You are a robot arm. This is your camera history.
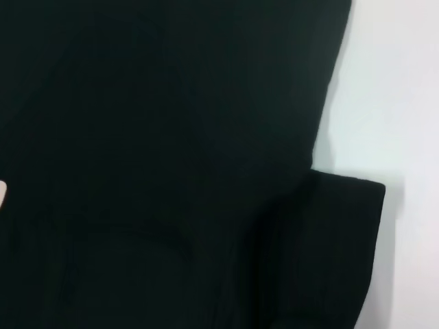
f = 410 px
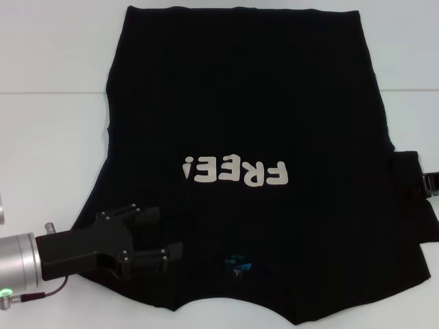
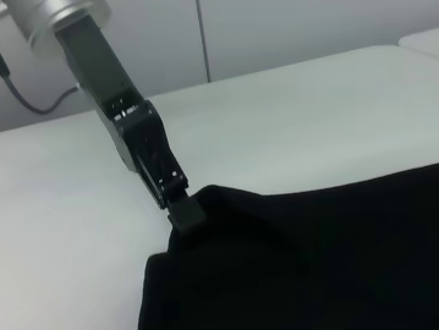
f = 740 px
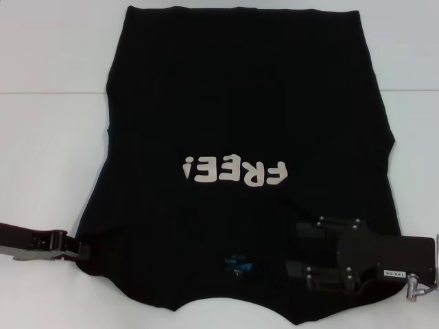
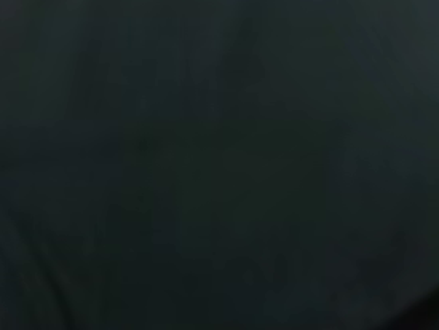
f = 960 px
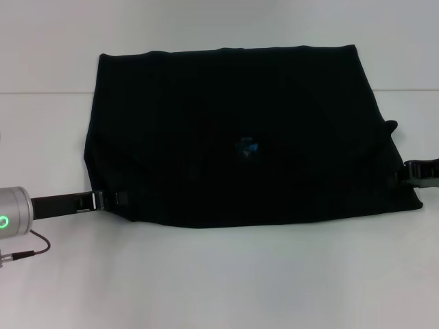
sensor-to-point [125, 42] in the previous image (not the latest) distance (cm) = 32.2
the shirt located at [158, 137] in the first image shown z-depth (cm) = 24.7
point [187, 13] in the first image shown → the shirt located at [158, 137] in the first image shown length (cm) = 9.3
